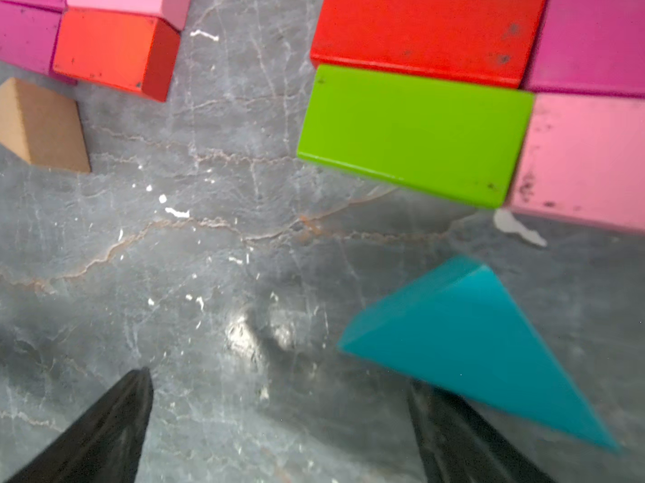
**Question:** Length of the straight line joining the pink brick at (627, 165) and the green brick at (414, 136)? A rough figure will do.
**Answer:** 5 cm.

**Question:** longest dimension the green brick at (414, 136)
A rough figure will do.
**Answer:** 6 cm.

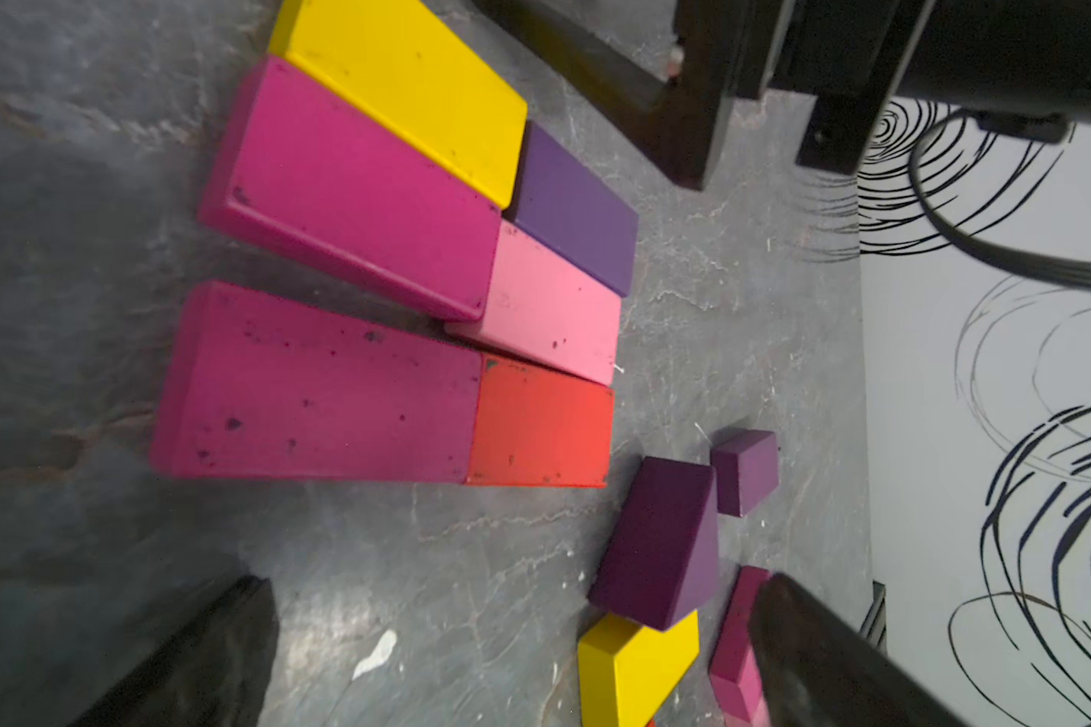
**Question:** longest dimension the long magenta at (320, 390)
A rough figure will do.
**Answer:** 6 cm.

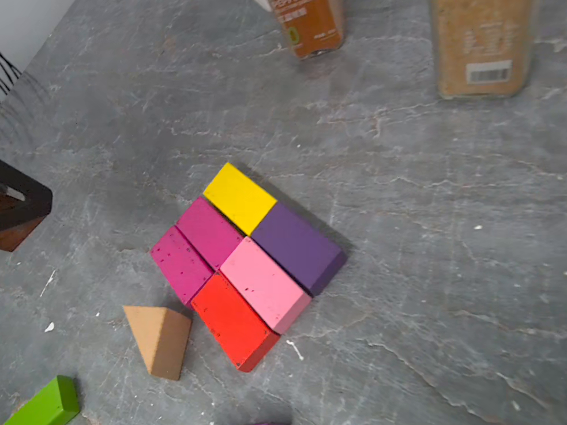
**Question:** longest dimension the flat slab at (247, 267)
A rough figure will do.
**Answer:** 6 cm.

